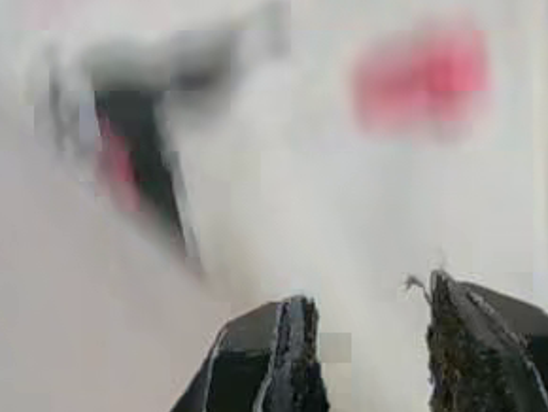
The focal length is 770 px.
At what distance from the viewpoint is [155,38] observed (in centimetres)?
55.7

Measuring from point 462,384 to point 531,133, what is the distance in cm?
30.1

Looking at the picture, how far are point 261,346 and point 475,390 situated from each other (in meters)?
0.025

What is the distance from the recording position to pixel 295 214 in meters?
0.411

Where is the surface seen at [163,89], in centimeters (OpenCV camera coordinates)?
(-7.4, -7.7, 52.6)

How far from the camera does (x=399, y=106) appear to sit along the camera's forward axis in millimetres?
421

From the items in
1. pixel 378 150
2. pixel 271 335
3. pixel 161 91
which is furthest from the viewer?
pixel 161 91

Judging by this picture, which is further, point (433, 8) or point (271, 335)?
point (433, 8)

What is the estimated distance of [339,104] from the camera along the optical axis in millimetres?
444

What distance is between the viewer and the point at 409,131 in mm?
409

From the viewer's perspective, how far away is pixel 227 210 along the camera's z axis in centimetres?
43.6

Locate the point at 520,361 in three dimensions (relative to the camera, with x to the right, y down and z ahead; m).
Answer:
(0.024, 0.016, 0.075)

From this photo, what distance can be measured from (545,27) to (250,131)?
0.174 metres

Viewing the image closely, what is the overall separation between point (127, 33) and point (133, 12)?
0.019 m

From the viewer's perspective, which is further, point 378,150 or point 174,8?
point 174,8

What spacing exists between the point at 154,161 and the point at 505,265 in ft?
0.782

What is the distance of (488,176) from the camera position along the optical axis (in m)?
0.369

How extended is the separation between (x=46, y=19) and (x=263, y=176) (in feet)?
0.776

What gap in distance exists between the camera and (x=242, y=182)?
0.442m

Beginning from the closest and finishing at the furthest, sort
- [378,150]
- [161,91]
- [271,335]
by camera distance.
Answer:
[271,335], [378,150], [161,91]

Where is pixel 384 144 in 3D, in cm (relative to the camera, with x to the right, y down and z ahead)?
(5.8, -3.2, 41.1)

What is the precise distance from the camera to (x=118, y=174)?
19.49 inches

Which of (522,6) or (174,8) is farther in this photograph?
(174,8)
